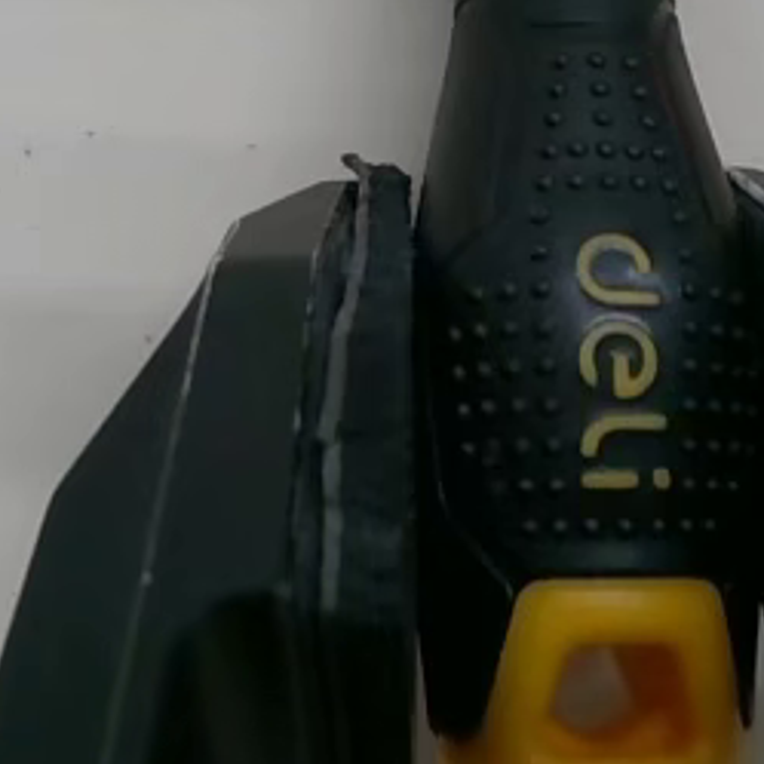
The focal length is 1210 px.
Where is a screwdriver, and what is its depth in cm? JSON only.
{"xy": [587, 345], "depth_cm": 7.5}
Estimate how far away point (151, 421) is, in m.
0.063
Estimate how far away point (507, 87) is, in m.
0.084
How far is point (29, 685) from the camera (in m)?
0.054
